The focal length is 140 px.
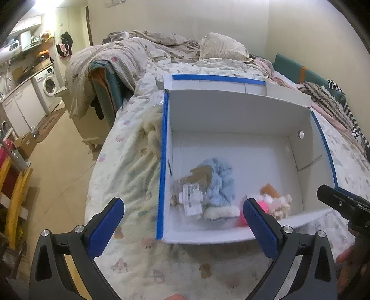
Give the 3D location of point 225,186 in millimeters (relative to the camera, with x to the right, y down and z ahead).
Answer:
(74, 52, 238)

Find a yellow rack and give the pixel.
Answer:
(17,201)

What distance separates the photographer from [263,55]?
1321 millimetres

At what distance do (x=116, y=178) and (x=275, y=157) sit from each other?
381 mm

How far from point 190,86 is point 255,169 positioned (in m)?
0.32

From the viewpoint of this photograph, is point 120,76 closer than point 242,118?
No

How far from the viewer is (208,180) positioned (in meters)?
0.25

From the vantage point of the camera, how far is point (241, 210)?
25.2 centimetres

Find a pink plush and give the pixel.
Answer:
(240, 217)

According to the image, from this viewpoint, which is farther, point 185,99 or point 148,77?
point 148,77

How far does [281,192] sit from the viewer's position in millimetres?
266

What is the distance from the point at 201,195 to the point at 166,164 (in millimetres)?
90

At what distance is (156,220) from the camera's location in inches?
9.48

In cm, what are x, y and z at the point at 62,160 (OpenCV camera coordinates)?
(-109.9, 3.8, 94.8)

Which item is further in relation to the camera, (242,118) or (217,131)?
(217,131)

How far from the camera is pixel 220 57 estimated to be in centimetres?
89.4

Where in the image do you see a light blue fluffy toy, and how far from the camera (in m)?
(219, 182), 0.242 m

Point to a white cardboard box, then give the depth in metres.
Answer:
(231, 111), 0.265 metres

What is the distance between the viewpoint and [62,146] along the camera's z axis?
1.06m

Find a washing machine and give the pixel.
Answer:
(50,85)

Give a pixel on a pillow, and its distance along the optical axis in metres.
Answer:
(219, 46), 0.873 metres

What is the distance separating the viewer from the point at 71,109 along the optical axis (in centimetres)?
52.0
